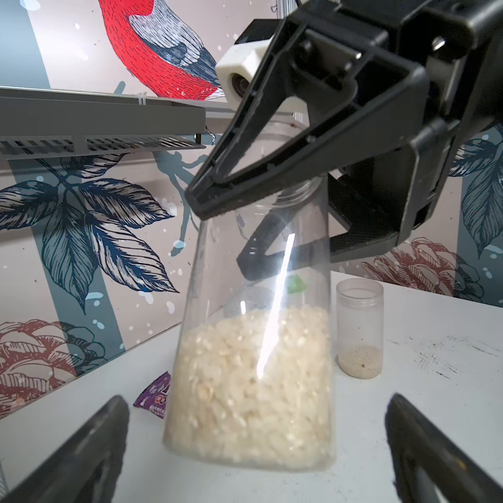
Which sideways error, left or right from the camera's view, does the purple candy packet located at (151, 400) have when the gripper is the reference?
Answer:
left
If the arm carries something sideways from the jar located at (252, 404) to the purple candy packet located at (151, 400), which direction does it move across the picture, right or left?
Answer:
left
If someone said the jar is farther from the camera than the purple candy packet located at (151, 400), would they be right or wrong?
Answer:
wrong
